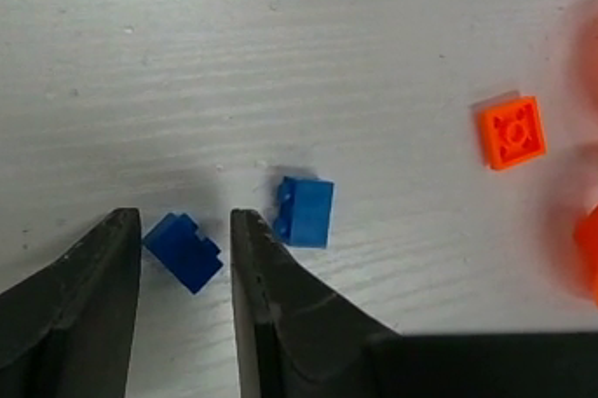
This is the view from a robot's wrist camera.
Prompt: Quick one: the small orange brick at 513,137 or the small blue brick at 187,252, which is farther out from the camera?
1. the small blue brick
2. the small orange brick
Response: 2

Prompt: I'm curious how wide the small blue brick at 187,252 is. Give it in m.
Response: 0.011 m

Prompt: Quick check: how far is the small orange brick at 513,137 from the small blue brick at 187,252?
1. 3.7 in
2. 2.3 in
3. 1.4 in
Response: 1

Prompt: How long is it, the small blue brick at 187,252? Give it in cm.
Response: 1.7 cm

